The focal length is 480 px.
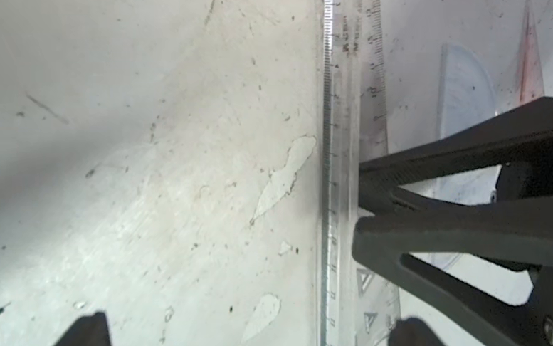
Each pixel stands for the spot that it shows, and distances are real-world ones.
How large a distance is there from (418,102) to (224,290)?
0.376 ft

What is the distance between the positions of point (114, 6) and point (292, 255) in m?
0.10

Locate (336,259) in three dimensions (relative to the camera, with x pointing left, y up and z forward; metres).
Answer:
(-0.023, -0.030, 0.200)

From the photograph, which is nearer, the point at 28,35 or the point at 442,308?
the point at 28,35

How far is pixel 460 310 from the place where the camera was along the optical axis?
0.17 m

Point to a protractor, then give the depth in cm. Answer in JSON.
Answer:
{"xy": [464, 95], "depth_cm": 24.0}

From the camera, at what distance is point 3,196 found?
0.12 meters

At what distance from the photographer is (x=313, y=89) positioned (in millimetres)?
173

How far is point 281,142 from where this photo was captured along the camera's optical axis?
0.17 metres

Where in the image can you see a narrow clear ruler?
(334, 170)

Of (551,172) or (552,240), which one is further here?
(551,172)

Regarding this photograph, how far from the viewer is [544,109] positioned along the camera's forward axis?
0.595 feet

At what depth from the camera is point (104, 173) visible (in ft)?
0.43

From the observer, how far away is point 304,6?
162mm

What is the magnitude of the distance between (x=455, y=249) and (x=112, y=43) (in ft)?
0.39

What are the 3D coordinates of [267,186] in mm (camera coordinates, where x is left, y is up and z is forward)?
(4, -3, 169)

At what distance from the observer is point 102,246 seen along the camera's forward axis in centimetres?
13.5

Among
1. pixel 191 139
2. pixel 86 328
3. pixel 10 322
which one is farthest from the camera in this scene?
pixel 191 139

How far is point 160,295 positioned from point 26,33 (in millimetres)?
81
